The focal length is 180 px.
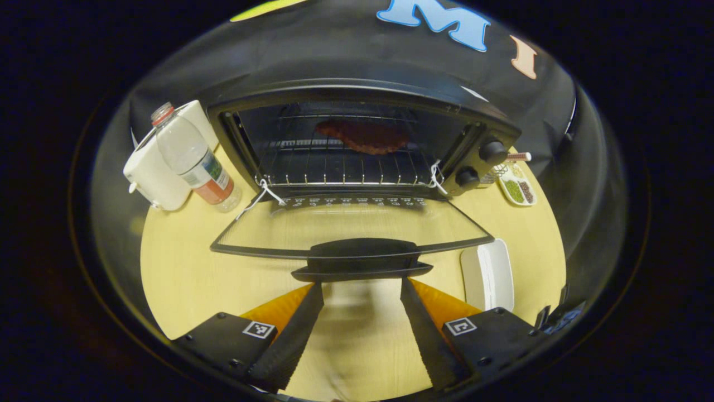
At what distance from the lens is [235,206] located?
236 mm

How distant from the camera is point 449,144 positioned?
19.1cm

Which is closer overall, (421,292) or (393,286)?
(421,292)

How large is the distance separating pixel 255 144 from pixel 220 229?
0.532 ft

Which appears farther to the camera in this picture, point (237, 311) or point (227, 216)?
point (227, 216)

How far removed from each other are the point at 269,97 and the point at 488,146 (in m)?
0.224

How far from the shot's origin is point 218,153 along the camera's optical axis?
0.977ft

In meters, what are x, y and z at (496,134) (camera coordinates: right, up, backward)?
(0.158, 0.090, -0.141)

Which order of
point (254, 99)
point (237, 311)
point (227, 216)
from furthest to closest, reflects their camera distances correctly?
point (227, 216) → point (237, 311) → point (254, 99)

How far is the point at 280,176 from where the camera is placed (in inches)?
9.21

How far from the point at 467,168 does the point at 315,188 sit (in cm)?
21.0

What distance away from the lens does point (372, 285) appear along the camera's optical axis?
0.203 meters

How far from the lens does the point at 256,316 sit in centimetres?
7.6

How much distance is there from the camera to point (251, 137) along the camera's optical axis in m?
0.156

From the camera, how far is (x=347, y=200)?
0.252 meters

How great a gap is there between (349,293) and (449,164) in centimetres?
22.5

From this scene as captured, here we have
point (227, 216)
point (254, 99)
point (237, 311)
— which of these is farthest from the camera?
point (227, 216)

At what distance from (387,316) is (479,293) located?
12.7 cm

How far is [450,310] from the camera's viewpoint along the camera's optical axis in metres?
0.081

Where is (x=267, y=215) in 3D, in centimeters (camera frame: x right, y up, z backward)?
(-12.7, -1.7, -23.0)

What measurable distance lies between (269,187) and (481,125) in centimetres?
27.2

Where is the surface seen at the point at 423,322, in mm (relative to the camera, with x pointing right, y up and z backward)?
(38, -78, -77)

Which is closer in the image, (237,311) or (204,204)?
(237,311)
